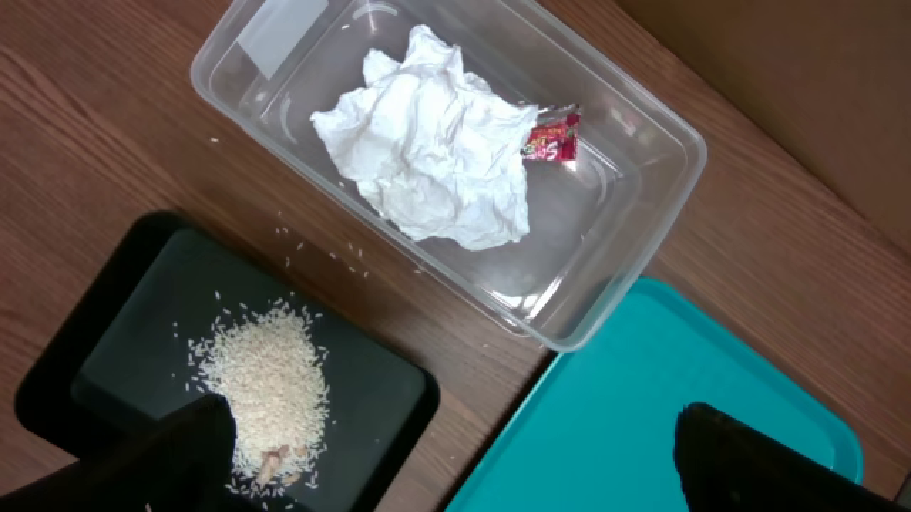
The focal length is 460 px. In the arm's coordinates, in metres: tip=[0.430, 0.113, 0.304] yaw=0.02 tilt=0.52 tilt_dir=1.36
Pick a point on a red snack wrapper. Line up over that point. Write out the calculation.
Red snack wrapper: pixel (551, 144)
Spot straight below the gripper: (409, 312)
Offset right in the image ~ 0.119 m
Offset up in the image ~ 0.147 m
Image right, in the arm's axes = (cos(yaw), sin(yaw)) = (cos(0.02), sin(0.02)) = (1.000, 0.020)
Image up, in the arm's axes = (-sin(yaw), cos(yaw)) = (-0.020, 1.000)
Move = offset right * image right + offset up * image up = 0.119 * (1.000, 0.020) + 0.147 * (-0.020, 1.000) = (0.116, 0.149) m
Goal = tip + move = (0.430, 0.113) + (0.116, 0.149) = (0.546, 0.262) m
Length of the move = sqrt(0.116**2 + 0.149**2) = 0.189 m
Lined up before the move (within 0.02 m)? 0.189 >= 0.02, so no
